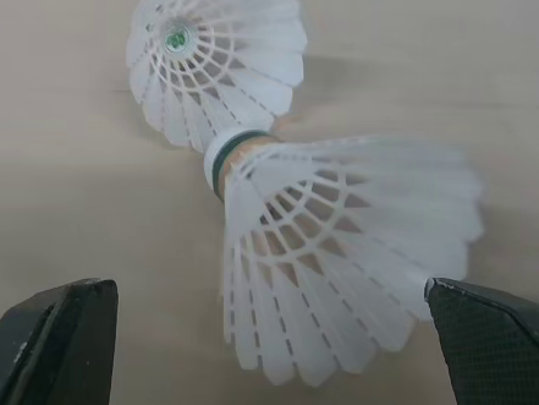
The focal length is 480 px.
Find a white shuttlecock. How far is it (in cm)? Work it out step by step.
Position in the image: (216, 40)
Edges: (127, 53), (302, 53)
Size in the image = 302 - 127 = 175 px
Actual size: about 6.3 cm
Distance = focal length * actual size / size in the image = 480 * 6.3 / 175 = 17.3 cm
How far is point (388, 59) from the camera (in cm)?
19.0
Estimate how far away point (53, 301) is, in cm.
7.6
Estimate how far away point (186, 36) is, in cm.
17.2
